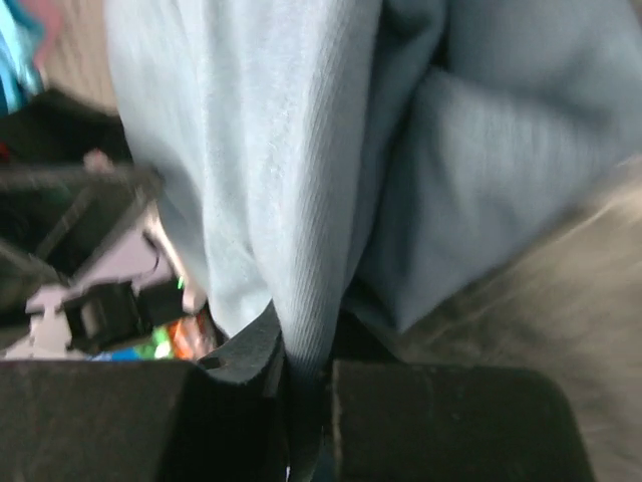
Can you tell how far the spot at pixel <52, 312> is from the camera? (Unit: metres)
0.451 metres.

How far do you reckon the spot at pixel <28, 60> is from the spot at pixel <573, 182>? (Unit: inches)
17.5 inches.

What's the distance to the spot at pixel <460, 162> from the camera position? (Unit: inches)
3.4 inches.

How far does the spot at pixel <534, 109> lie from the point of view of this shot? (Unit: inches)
2.9 inches.

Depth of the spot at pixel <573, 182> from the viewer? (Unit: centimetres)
7.1 centimetres.

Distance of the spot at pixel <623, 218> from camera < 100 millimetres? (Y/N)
Y.

